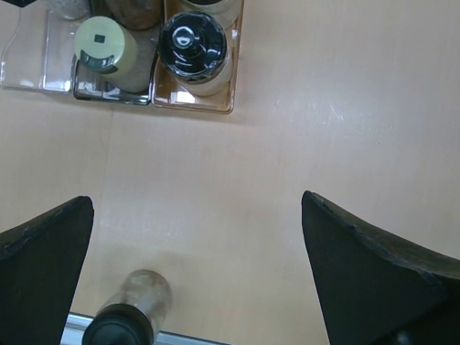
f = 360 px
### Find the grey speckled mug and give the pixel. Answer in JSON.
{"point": null}

### Do you have the lone jar in sight? Answer in JSON.
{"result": true}

